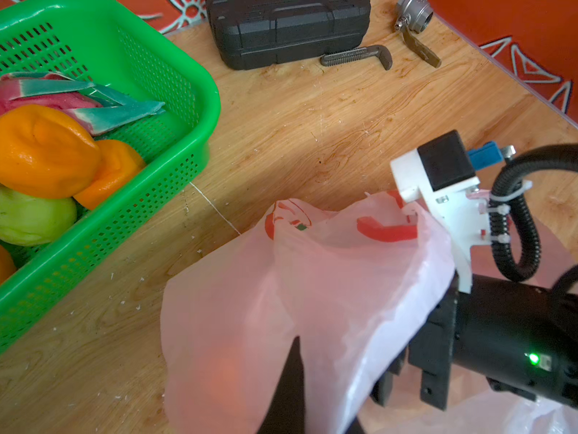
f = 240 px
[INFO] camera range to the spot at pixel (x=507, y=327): 12.7 cm.
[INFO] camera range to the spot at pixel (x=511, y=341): 12.4 cm.
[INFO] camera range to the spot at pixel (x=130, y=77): 36.2 cm.
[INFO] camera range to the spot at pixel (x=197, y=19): 45.3 cm.
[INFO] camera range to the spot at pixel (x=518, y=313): 12.7 cm.
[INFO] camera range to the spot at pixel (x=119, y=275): 29.1 cm.
